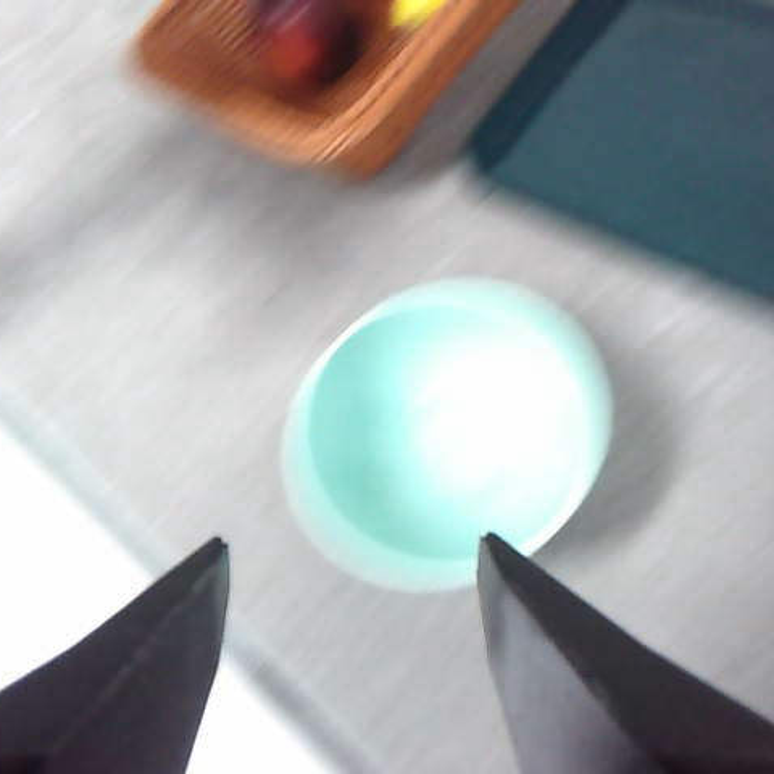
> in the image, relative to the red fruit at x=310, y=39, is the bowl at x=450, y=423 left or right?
right
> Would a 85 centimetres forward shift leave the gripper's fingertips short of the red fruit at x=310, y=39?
No.
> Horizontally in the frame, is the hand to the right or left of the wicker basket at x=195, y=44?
right
